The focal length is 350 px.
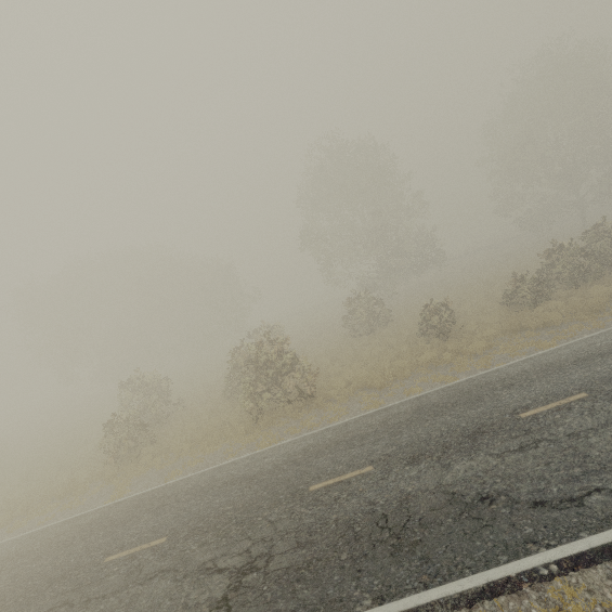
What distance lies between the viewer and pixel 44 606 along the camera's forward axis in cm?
835

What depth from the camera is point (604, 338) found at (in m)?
12.1

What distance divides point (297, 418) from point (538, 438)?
9127 millimetres

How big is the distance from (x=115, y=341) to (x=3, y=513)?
96.9 feet

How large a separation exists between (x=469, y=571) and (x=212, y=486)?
8.03 m

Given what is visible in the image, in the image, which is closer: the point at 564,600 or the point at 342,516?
the point at 564,600

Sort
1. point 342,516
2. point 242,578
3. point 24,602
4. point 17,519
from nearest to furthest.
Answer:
point 242,578
point 342,516
point 24,602
point 17,519

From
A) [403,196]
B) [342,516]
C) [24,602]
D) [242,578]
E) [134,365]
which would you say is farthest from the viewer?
[134,365]

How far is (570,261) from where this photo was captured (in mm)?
18410

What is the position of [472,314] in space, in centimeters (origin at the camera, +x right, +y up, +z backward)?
(983, -51, -2091)

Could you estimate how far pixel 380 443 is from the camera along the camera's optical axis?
10.3m

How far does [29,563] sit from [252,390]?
9.00 metres

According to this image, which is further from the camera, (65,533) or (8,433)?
(8,433)

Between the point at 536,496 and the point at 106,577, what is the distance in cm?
998

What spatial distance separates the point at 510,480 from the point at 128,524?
10.8 meters

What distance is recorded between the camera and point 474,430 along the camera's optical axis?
9374 millimetres

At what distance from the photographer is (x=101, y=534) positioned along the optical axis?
35.1ft

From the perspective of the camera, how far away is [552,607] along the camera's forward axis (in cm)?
513

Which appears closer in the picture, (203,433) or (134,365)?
(203,433)

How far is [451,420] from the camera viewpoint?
33.6 feet
